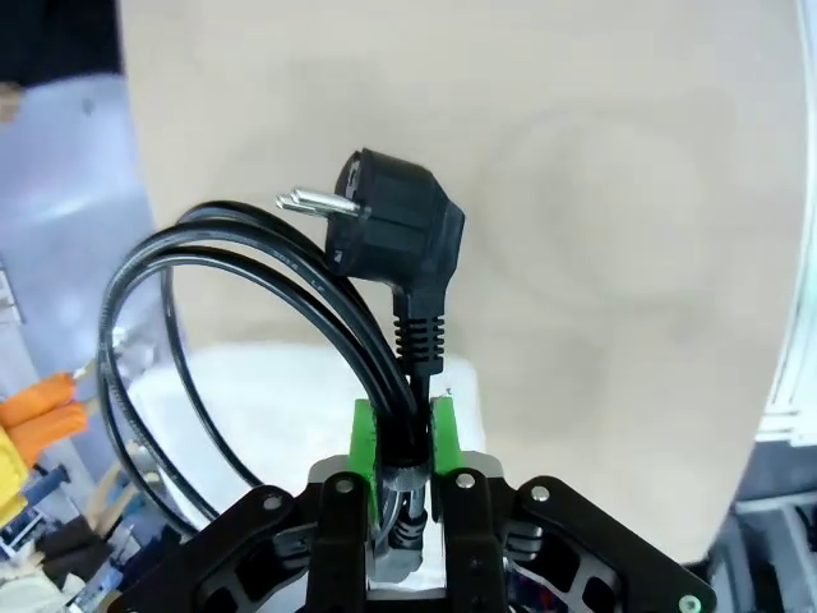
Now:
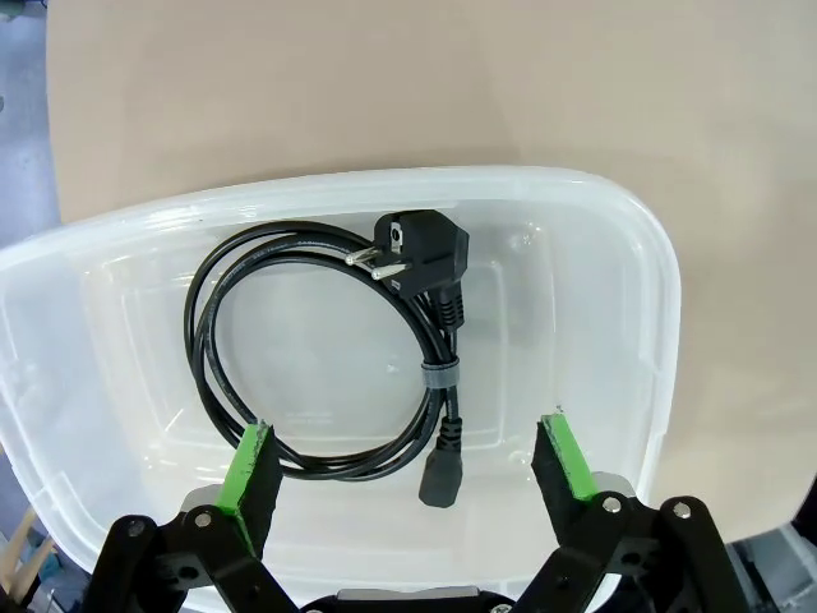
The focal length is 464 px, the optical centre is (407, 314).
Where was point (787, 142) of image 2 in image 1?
[680, 310]
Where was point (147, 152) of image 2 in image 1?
[236, 292]
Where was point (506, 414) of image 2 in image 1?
hidden
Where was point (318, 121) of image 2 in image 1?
hidden
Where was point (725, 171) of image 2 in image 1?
[614, 334]
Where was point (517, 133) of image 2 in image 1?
[458, 311]
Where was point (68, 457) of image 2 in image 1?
[194, 465]
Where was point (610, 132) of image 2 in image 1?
[521, 311]
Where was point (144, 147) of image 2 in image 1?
[234, 288]
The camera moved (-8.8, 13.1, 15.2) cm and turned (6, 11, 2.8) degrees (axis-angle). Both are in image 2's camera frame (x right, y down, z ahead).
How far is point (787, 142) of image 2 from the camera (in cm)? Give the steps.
In image 1: (680, 310)
Lens distortion: too large to triangulate
Estimated depth: about 20.6 cm
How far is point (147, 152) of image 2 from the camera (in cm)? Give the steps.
In image 1: (236, 292)
Lens distortion: too large to triangulate
Estimated depth: about 24.2 cm
